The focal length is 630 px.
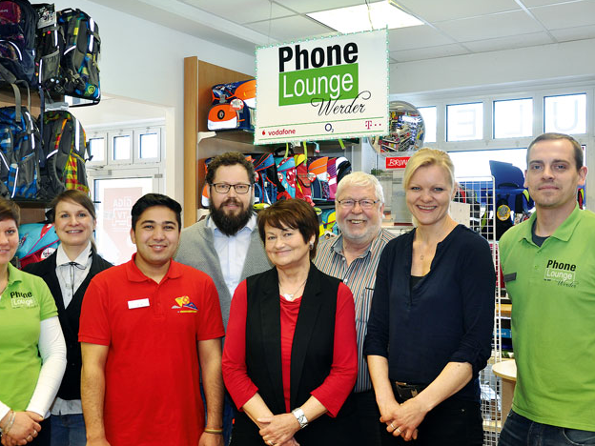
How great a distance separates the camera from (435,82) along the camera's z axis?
702 cm

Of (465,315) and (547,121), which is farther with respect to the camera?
(547,121)

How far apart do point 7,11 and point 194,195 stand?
7.85 ft

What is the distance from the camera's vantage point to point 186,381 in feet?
7.12

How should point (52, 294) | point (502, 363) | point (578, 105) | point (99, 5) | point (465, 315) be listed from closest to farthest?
point (465, 315)
point (52, 294)
point (502, 363)
point (99, 5)
point (578, 105)

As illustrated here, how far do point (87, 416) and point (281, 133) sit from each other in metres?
2.11

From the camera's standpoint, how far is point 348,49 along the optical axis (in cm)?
352

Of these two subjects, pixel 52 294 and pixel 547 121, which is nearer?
pixel 52 294

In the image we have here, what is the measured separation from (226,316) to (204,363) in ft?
1.26

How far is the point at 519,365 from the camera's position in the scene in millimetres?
2234

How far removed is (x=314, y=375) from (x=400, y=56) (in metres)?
5.55

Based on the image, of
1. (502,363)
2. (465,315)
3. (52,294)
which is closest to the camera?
(465,315)

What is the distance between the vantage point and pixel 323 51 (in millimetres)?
3582

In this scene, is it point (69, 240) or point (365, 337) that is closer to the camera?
point (365, 337)

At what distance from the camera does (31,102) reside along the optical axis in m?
3.70

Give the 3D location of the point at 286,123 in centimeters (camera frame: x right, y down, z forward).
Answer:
(-7, -59, 371)

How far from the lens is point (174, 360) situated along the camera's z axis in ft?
7.03

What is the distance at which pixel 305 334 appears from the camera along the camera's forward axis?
2.05 meters

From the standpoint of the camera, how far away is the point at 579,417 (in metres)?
2.03

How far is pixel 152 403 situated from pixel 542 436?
1.30 meters

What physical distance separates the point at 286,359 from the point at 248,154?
11.9ft

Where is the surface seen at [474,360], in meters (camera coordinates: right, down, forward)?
(0.54, 0.42, 1.95)

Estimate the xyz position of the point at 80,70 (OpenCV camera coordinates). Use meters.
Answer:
(-1.28, -0.89, 3.67)
